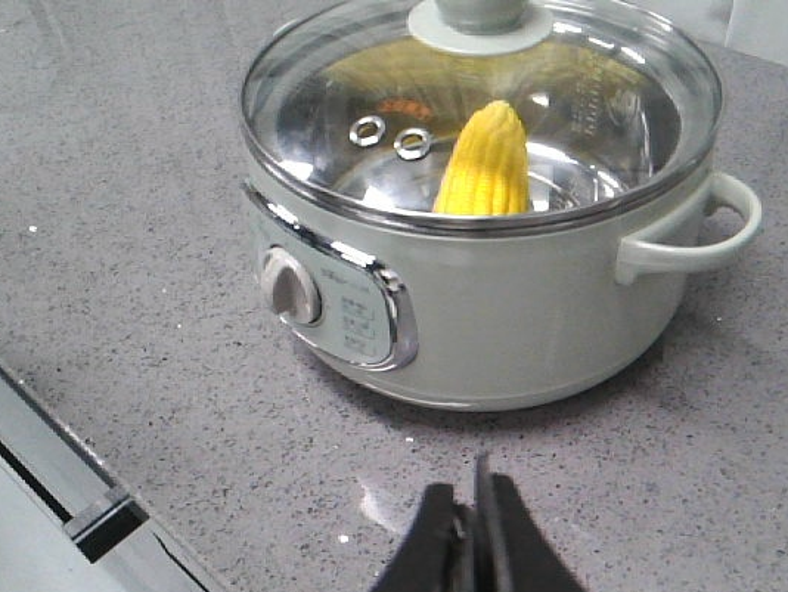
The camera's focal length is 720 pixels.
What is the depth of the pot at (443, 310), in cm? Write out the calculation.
Real span ~ 23.1 cm
Edge pixels: (249, 211), (755, 197)
Span in pixels = sqrt((755 - 249)**2 + (211 - 197)**2) = 506 px
Distance from the camera = focal length * real span / span in pixels = 720 * 23.1 / 506 = 32.9 cm
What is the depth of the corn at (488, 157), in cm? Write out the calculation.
Real span ~ 4.2 cm
Edge pixels: (450, 157), (526, 157)
Span in pixels = 526 - 450 = 76 px
Distance from the camera = focal length * real span / span in pixels = 720 * 4.2 / 76 = 39.8 cm
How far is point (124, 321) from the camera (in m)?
0.448
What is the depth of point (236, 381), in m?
0.414
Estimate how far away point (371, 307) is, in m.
0.317
